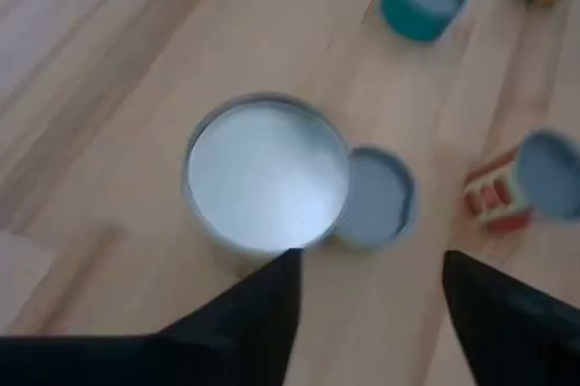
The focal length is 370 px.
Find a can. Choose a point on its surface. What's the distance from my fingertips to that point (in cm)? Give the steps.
Where the fingertips would meet: pixel (378, 270), depth ≈ 11.0 cm
Can: pixel (532, 184), depth ≈ 23.4 cm
Ahead = object depth - fingertip depth = 23.4 - 11.0 = 12.4 cm
Right of the fingertips ≈ 11.0 cm
Down from the fingertips ≈ -3.3 cm
Distance = sqrt(ahead^2 + right^2 + down^2) = sqrt(12.4^2 + 11.0^2 + (-3.3)^2) = 16.9 cm
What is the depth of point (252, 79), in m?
0.258
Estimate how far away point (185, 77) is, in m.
0.245
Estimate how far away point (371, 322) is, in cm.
23.8
